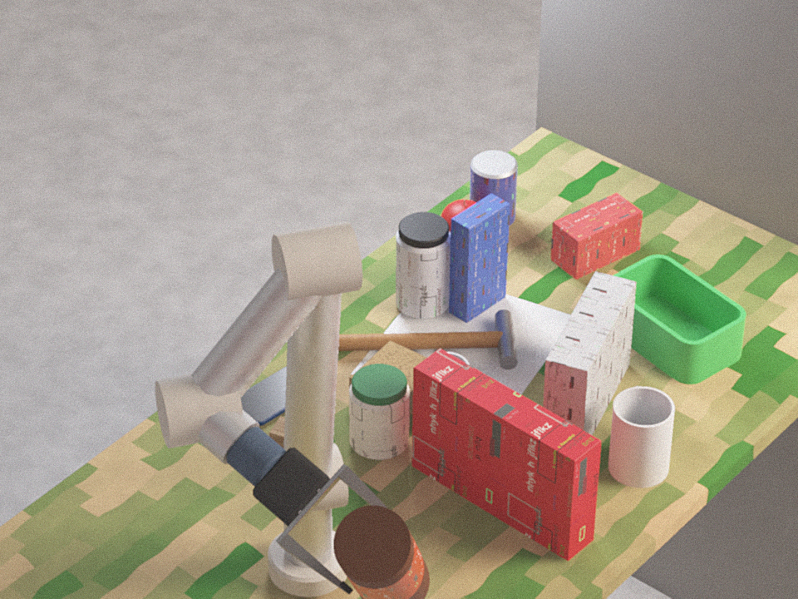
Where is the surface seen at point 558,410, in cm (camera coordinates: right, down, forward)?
(22.6, 15.8, 362.6)

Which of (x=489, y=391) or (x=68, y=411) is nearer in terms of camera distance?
(x=489, y=391)

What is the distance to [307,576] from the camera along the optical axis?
3419mm

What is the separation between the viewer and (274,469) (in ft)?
9.99

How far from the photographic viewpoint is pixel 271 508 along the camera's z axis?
3.04 metres

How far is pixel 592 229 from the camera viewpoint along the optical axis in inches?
155.53

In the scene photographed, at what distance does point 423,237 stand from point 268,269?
1662mm

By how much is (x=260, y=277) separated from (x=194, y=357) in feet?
0.95

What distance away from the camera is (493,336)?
3.83 m

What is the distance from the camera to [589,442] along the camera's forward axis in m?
3.40

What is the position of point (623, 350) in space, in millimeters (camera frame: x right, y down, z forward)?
(329, 75, 3748)

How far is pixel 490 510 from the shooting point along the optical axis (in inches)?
140.09

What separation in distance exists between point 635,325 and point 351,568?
1070 millimetres

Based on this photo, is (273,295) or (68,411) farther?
(68,411)

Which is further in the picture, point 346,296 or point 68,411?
point 68,411

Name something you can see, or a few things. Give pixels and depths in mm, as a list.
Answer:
- box (479,258): 3831 mm
- can (495,178): 4001 mm

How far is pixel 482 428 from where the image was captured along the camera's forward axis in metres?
3.48

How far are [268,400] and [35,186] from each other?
206.4cm
